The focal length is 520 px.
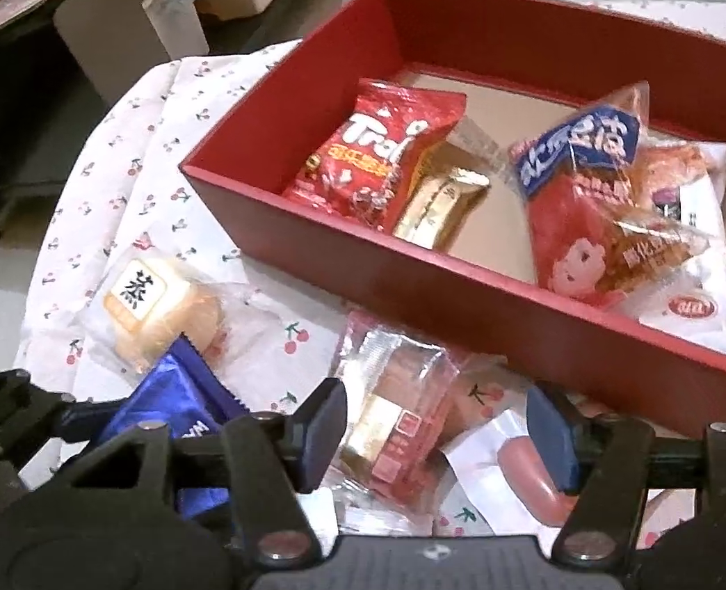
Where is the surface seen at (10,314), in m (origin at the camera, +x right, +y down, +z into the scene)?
(-0.621, 0.040, 0.753)

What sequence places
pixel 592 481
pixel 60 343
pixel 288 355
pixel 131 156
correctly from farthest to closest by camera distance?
pixel 131 156, pixel 60 343, pixel 288 355, pixel 592 481

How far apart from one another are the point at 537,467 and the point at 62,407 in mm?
203

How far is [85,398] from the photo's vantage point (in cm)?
27.4

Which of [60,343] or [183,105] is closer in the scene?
[60,343]

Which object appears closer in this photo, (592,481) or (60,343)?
(592,481)

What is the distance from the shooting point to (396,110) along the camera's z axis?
0.282m

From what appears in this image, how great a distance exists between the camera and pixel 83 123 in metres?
0.516

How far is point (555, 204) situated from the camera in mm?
212

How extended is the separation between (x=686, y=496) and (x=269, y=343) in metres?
0.207

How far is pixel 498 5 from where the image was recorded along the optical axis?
262 millimetres

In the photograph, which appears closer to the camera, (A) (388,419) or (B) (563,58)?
(A) (388,419)

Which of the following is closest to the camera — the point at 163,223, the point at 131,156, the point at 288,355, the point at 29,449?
the point at 29,449

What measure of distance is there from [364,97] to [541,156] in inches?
4.71

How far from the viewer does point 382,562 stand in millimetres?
55

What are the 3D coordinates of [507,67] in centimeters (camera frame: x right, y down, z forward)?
(8.9, -14.5, 29.8)

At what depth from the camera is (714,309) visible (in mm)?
177

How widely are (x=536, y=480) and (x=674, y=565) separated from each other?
0.146 m

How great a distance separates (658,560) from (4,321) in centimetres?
96.7

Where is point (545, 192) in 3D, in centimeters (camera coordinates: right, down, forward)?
(8.2, -4.7, 22.2)

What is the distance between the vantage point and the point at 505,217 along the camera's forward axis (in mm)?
256

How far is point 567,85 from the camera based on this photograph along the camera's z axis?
282 millimetres

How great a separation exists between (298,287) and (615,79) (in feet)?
0.707
